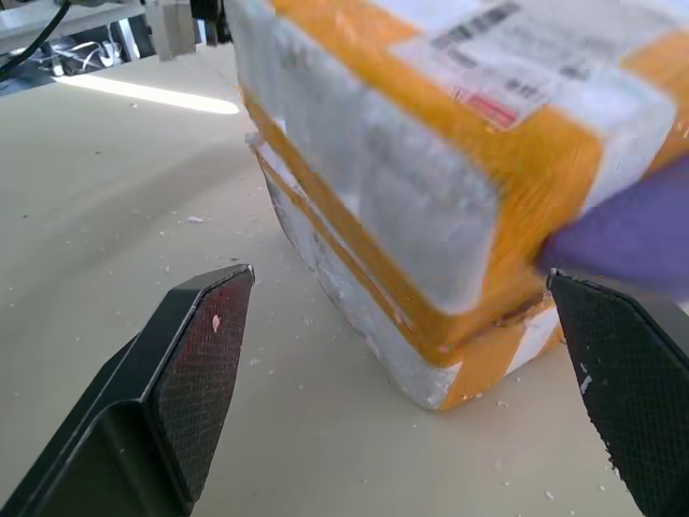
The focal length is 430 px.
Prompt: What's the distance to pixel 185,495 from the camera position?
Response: Seen from the camera, pixel 185,495 lies at a depth of 6.7 cm.

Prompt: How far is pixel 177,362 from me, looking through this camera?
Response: The estimated depth of pixel 177,362 from the camera is 6.4 cm.

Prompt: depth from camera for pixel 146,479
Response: The distance between the lens and pixel 146,479 is 6.2 cm.

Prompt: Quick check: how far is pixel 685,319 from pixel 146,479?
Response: Pixel 146,479 lies at a distance from pixel 685,319 of about 8.9 cm.

